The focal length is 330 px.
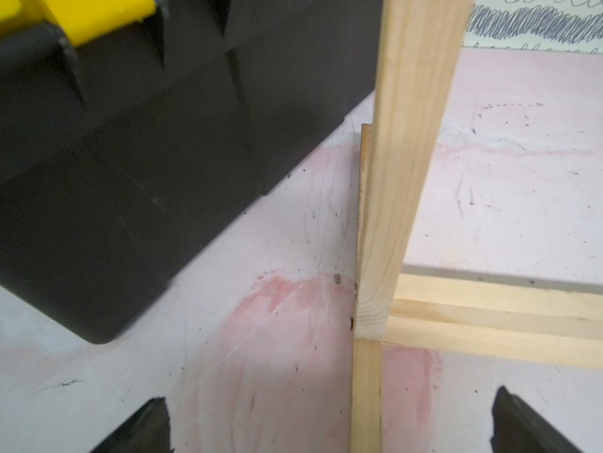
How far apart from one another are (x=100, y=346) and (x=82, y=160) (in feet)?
0.339

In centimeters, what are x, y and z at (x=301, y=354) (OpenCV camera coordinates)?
(0.1, 5.7, 16.0)

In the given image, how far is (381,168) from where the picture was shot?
71 millimetres

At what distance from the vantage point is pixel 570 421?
133mm

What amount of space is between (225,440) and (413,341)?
8.7 cm

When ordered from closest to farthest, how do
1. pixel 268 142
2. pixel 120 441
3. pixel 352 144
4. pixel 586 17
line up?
1. pixel 120 441
2. pixel 268 142
3. pixel 352 144
4. pixel 586 17

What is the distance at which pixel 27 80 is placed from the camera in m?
0.085

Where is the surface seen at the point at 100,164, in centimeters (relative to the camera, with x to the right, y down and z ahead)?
(-6.4, -1.9, 11.5)

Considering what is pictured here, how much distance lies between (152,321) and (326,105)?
15.8 centimetres

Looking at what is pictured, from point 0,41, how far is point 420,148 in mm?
91

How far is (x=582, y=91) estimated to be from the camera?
0.902 feet

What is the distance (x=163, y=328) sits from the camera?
0.176 m

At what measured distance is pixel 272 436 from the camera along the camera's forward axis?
14.1cm

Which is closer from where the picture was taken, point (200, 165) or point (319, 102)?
point (200, 165)

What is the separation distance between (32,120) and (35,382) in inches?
5.19

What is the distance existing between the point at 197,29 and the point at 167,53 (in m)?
0.013

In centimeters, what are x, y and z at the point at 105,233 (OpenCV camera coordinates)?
(-7.2, 0.3, 13.3)

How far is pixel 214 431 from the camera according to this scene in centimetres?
14.5

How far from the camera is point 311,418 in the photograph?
0.143 m

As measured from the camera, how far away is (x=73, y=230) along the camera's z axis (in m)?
0.122

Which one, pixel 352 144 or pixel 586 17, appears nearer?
pixel 352 144

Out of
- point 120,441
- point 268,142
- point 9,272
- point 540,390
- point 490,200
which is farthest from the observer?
point 490,200

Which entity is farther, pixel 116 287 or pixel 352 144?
pixel 352 144
